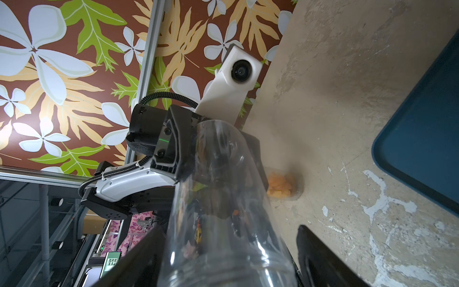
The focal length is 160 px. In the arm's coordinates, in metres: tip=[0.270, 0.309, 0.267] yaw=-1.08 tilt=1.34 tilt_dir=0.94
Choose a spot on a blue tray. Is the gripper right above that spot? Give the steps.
Blue tray: at (415, 151)
Going straight down, the gripper lands at: (421, 250)
Offset right in the image ~ 0.048 m (measured in the arm's xy plane; from this camera angle, the point appears left of the landing spot)
Offset up in the image ~ 0.102 m
Image right, in the arm's axes = (cos(yaw), sin(yaw)) = (cos(-1.08), sin(-1.08)) = (0.471, -0.882)
Image up, in the arm's axes = (-sin(yaw), cos(yaw)) = (0.882, 0.471)
Move = offset right * image right + offset up * image up = 0.048 * (0.471, -0.882) + 0.102 * (0.882, 0.471) = (0.113, 0.006) m
New position = tip + move = (0.270, 0.309) + (0.113, 0.006) = (0.383, 0.315) m
Length of the move = sqrt(0.113**2 + 0.006**2) = 0.113 m
Lined up (within 0.02 m)? 0.113 >= 0.02, so no
